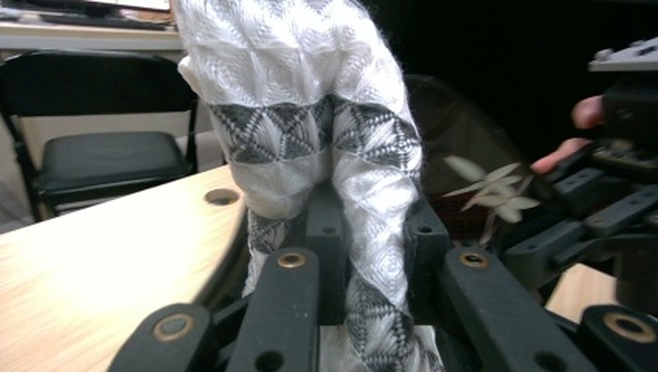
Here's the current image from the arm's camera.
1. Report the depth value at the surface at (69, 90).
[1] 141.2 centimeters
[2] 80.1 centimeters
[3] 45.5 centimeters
[2]
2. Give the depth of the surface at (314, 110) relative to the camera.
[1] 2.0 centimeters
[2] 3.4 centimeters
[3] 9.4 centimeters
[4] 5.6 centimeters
[3]
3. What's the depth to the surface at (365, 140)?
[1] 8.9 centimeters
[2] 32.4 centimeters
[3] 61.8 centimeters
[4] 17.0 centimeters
[1]
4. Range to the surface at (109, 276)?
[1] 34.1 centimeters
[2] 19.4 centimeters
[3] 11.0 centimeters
[1]
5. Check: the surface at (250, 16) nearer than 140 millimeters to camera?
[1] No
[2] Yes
[2]
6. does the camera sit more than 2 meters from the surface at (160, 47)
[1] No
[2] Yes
[1]
